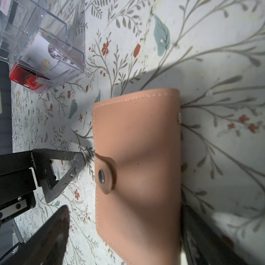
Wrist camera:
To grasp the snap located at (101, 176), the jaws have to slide left.
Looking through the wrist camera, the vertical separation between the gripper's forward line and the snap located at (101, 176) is 1.1 centimetres up.
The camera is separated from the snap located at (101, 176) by 10.7 centimetres.
